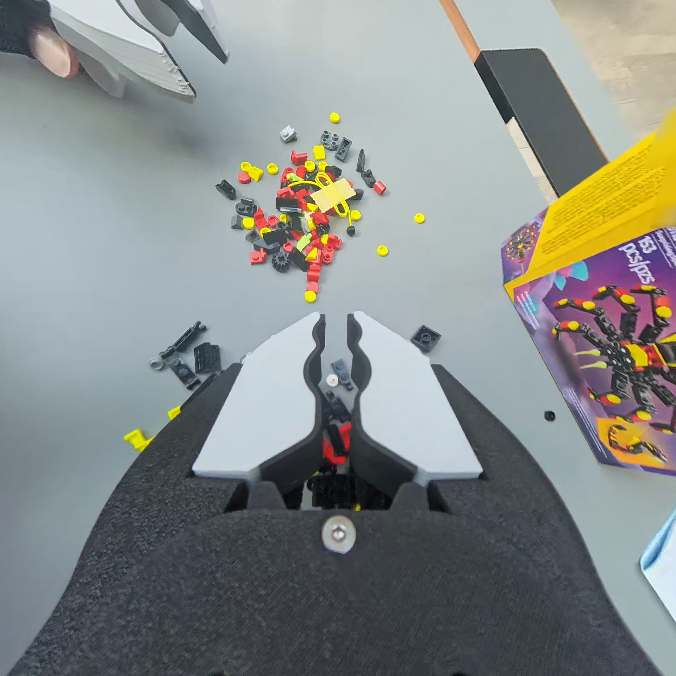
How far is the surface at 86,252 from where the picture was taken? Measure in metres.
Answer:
about 0.177 m
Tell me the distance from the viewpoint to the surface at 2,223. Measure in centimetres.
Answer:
about 17.0 cm
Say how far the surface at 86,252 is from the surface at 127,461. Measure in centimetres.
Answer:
about 12.9 cm
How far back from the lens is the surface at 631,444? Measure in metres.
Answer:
about 0.194 m
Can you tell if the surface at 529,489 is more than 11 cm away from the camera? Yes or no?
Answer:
no
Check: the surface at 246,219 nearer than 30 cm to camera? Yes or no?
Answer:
yes
